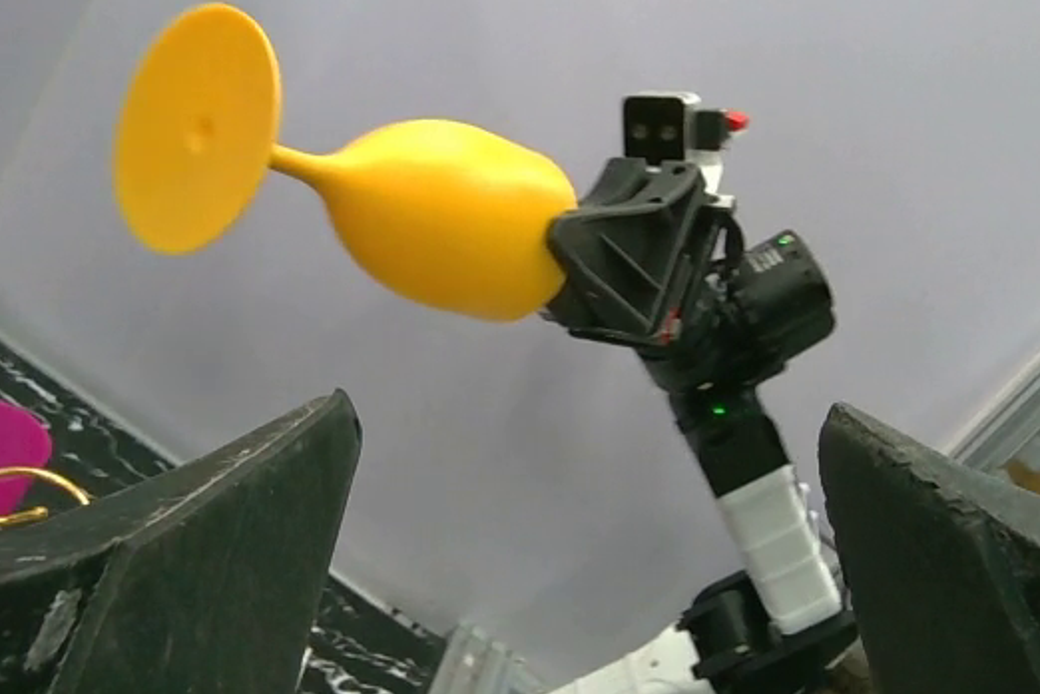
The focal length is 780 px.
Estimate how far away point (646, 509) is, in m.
0.885
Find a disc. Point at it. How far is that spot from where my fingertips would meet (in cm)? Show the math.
Where the fingertips would meet: at (581, 404), depth ≈ 14.9 cm
Disc: at (204, 98), depth ≈ 22.4 cm
Forward = object depth − fingertip depth = 22.4 − 14.9 = 7.5 cm
Right of the fingertips ≈ -11.0 cm
Down from the fingertips ≈ -7.8 cm
Total distance = √(forward² + right² + down²) = √(7.5² + (-11.0)² + (-7.8)²) = 15.4 cm
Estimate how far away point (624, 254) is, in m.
0.375
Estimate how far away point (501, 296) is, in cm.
33.2
